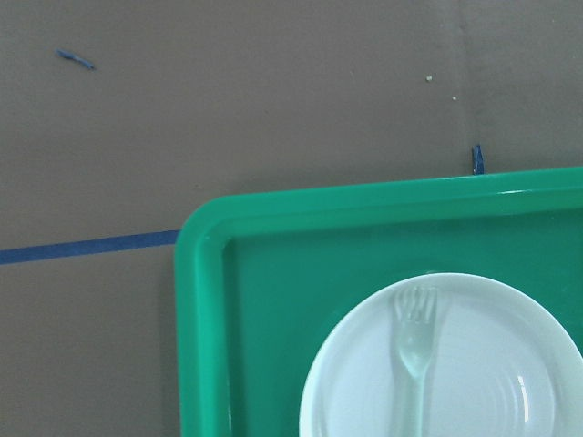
[request] Depth estimate for the point at <484, 259>, please. In cm, please.
[reply] 29.7 cm
[request] Depth estimate for the point at <5, 176>, please. In cm, please.
[reply] 30.2 cm
[request] Depth estimate for the point at <254, 389>, please. In cm, please.
[reply] 28.4 cm
[request] Depth estimate for the point at <249, 246>, please. In cm, please.
[reply] 29.3 cm
[request] Depth estimate for the point at <236, 273>, please. In cm, please.
[reply] 29.1 cm
[request] Depth estimate for the point at <165, 245>, please. In cm, please.
[reply] 29.8 cm
